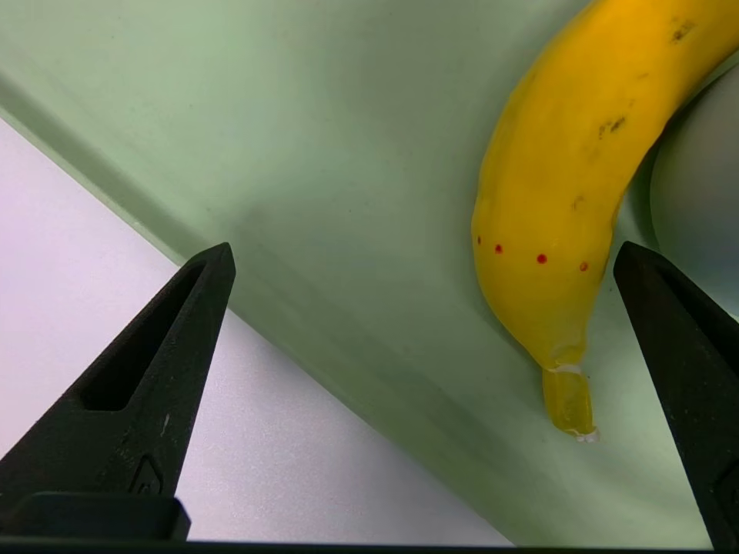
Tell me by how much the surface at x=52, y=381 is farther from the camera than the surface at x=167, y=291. 6.8 centimeters
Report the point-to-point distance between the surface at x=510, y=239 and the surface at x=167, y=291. 7.5 centimeters
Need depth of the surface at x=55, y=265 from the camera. 16.5 centimeters
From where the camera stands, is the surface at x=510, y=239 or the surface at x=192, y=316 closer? the surface at x=192, y=316
